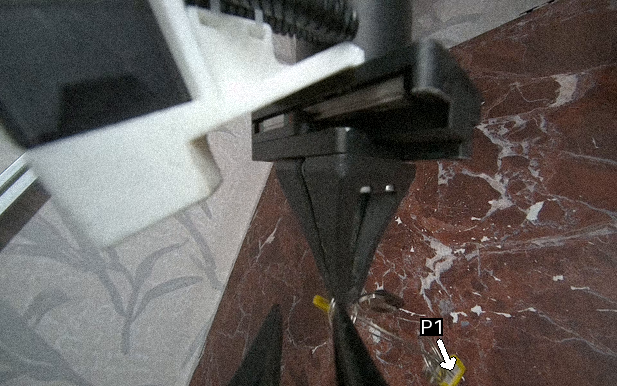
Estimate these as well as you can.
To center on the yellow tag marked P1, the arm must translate right.
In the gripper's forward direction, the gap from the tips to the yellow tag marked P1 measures 6.6 cm.
